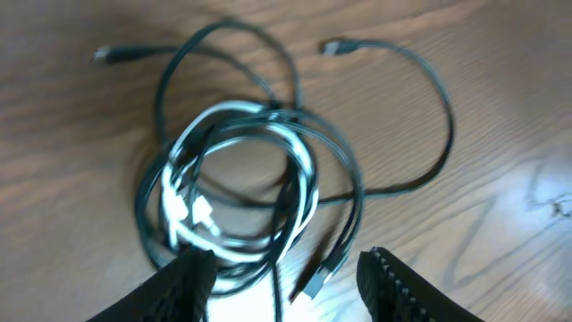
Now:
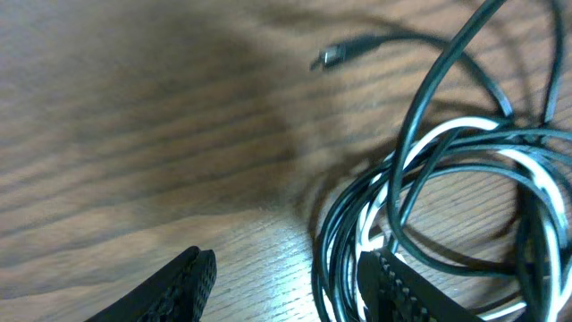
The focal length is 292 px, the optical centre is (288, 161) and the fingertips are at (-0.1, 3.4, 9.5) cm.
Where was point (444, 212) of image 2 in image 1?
[238, 171]
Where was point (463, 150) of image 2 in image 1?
[239, 126]
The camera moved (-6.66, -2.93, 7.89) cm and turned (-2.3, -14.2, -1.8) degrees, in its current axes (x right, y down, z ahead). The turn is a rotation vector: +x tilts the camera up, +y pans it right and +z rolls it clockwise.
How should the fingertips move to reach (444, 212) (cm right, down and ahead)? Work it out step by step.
Match in image 1: (238, 171)
Lens distortion: small
With the camera's turn undone = (238, 171) rotated by (2.3, 14.2, 1.8) degrees = (311, 159)
Shift in x = 311 − 444 = -133 px
Pixels from centre = 311 − 288 = 23 px
Depth = (focal length × move right − pixels from centre × move ahead) / shift = (292 × (-6.66) − 23 × 7.89) / (-133) = (-1944.72 − 181.47) / (-133) = -2126.19 / (-133) = 16.0 cm
Right of the camera = (x − centre x) × depth / focal length = (444 − 288) × 16.0 / 292 = 8.5 cm
Down from the camera = (y − centre y) × depth / focal length = (212 − 161) × 16.0 / 292 = 2.8 cm
Offset = (right, down, depth) − fingertips = (8.5, 2.8, 16.0) − (-0.1, 3.4, 9.5) = (8.6, -0.6, 6.5) cm
Would the fingertips close on that exact spot? no
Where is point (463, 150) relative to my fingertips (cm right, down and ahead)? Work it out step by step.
Match in image 1: (239, 126)
Lens distortion: small
With the camera's turn undone = (239, 126) rotated by (2.3, 14.2, 1.8) degrees = (313, 114)
Shift in x = 313 − 463 = -150 px
Pixels from centre = 313 − 288 = 25 px
Depth = (focal length × move right − pixels from centre × move ahead) / shift = (292 × (-6.66) − 25 × 7.89) / (-150) = (-1944.72 − 197.25) / (-150) = -2141.97 / (-150) = 14.3 cm
Right of the camera = (x − centre x) × depth / focal length = (463 − 288) × 14.3 / 292 = 8.6 cm
Down from the camera = (y − centre y) × depth / focal length = (150 − 161) × 14.3 / 292 = -0.5 cm
Offset = (right, down, depth) − fingertips = (8.6, -0.5, 14.3) − (-0.1, 3.4, 9.5) = (8.7, -3.9, 4.8) cm
Would the fingertips close on that exact spot? no
